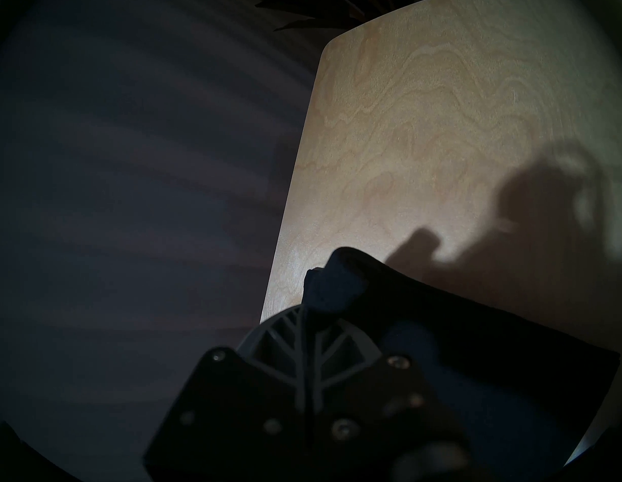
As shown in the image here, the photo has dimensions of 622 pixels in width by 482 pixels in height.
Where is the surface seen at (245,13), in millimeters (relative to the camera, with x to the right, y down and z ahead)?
(-207, -722, 661)

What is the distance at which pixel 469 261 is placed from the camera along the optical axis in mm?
148

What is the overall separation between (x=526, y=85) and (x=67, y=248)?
837 mm

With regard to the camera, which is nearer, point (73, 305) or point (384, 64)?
point (384, 64)

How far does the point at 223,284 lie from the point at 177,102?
0.565 m

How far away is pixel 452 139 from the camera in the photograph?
6.53 inches

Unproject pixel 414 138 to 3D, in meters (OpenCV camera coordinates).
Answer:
(0.082, -0.081, 0.187)

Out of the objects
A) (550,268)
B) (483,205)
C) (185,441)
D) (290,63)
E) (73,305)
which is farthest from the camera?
(290,63)

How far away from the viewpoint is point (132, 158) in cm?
56.9

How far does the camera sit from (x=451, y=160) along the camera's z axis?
165mm

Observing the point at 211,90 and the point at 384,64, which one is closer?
the point at 384,64

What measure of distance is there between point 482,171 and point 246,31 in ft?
2.851

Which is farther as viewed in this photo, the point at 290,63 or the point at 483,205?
the point at 290,63

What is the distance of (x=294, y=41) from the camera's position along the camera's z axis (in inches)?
31.31

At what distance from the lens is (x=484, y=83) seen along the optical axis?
15.1cm

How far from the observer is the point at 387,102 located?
0.691 ft

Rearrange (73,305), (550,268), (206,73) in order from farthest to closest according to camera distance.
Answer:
(206,73)
(73,305)
(550,268)

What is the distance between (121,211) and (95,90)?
12.20 inches

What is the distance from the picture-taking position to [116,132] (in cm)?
52.9

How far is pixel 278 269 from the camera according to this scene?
0.923 feet

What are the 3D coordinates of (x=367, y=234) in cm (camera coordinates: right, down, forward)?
(4.7, -0.5, 20.4)

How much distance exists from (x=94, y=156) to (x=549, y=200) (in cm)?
78.3

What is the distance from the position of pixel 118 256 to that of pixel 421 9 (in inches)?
30.64
